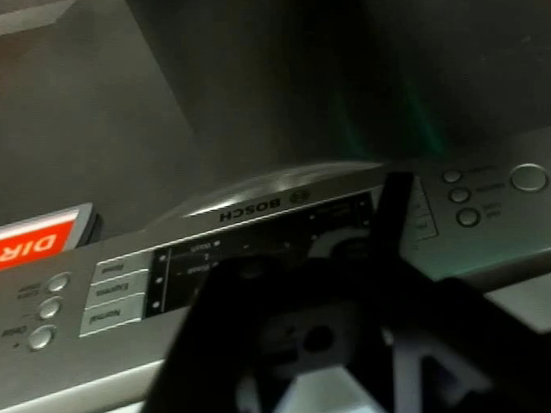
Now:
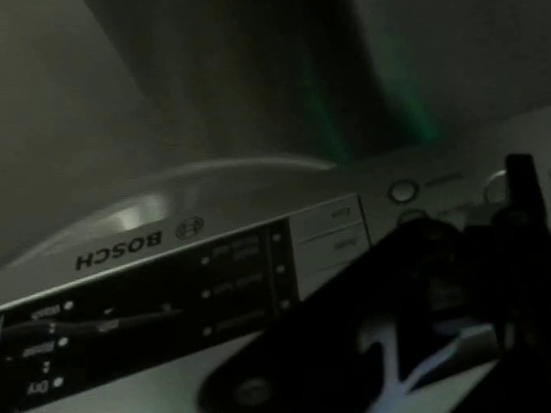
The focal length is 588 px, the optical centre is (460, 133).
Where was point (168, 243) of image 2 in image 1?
[285, 205]
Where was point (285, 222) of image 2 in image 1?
[368, 194]
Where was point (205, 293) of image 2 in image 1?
[314, 236]
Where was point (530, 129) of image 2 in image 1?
[543, 139]
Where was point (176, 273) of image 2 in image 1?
[291, 224]
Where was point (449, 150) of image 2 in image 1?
[484, 151]
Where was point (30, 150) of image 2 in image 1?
[164, 153]
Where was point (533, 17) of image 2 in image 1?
[546, 68]
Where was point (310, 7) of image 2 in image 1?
[372, 59]
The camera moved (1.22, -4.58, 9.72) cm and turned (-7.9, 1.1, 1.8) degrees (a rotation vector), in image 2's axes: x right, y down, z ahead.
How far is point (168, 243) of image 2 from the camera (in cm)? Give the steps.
Same point in image 1: (285, 205)
Lens distortion: small
With the camera's turn undone = (285, 205) rotated by (7.9, -1.1, -1.8) degrees = (275, 129)
Parallax in y = 129 - 243 = -114 px
Pixels from centre = 129 - 133 = -4 px
Depth = (focal length × move down - pixels from centre × move ahead) / parallax = (588 × (-4.58) - (-4) × 9.72) / (-114) = (-2693.04 - (-38.88)) / (-114) = -2654.16 / (-114) = 23.3 cm
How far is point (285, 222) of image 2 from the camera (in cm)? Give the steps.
Same point in image 1: (368, 194)
Lens distortion: small
With the camera's turn undone = (368, 194) rotated by (7.9, -1.1, -1.8) degrees = (358, 116)
Parallax in y = 116 - 222 = -106 px
Pixels from centre = 116 - 133 = -17 px
Depth = (focal length × move down - pixels from centre × move ahead) / parallax = (588 × (-4.58) - (-17) × 9.72) / (-106) = (-2693.04 - (-165.24)) / (-106) = -2527.8 / (-106) = 23.8 cm
